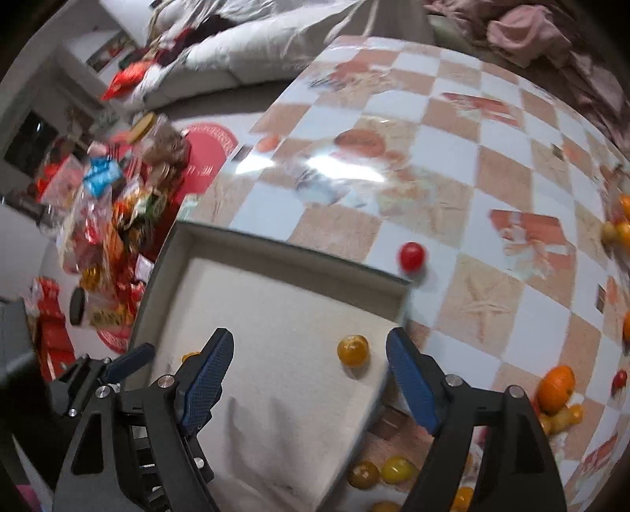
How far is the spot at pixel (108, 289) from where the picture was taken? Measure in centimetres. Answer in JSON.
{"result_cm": 48.2}
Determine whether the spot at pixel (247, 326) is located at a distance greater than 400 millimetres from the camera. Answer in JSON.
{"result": false}
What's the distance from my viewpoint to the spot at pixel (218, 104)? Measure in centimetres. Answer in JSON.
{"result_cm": 125.5}
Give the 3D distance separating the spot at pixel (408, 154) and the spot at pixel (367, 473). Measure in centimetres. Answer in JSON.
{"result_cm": 26.2}
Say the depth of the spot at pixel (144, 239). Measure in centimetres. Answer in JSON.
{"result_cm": 45.1}
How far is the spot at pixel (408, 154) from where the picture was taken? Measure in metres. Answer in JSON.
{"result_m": 0.193}
